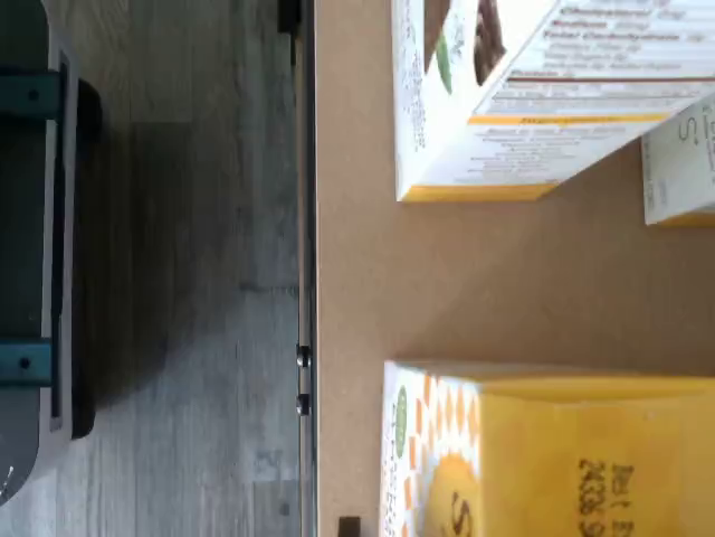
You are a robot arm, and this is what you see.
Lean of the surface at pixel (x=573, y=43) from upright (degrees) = 0
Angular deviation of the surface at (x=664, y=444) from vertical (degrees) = 85
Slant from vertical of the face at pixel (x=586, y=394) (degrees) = 25
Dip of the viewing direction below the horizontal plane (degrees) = 82
